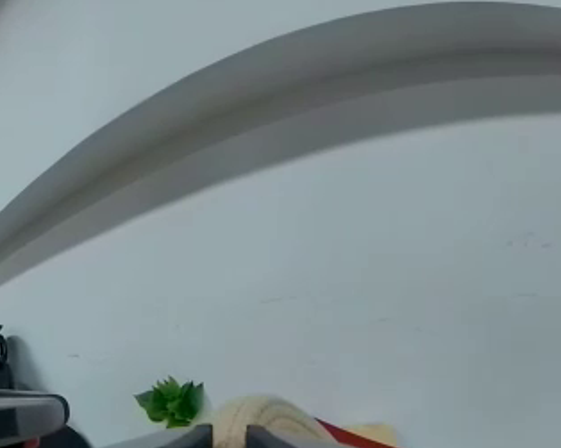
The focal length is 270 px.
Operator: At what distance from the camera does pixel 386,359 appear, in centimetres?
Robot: ~49.7 centimetres
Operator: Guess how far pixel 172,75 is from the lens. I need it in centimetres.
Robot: ~48.2 centimetres
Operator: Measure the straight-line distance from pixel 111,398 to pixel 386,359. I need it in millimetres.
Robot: ~795 millimetres
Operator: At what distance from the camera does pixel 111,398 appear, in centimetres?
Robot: ~60.8 centimetres
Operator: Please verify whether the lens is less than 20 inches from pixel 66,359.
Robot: no
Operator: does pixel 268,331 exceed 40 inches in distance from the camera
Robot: no
